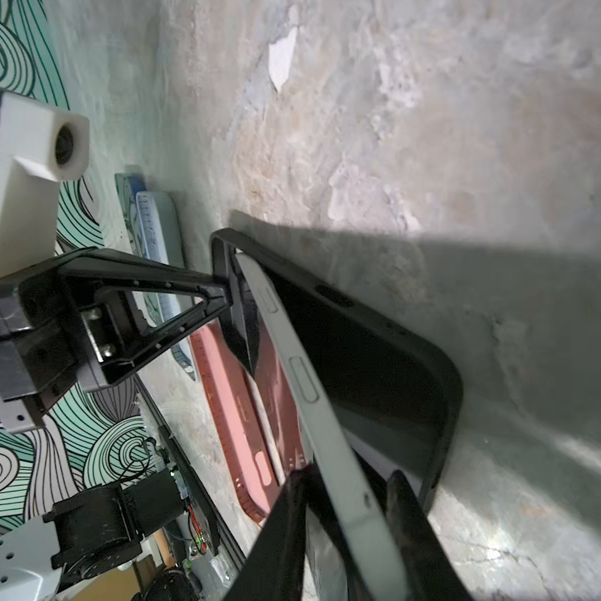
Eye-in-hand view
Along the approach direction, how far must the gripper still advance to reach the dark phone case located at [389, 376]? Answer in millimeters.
About 24 mm
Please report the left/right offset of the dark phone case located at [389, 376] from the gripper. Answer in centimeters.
Right by 1.6 cm
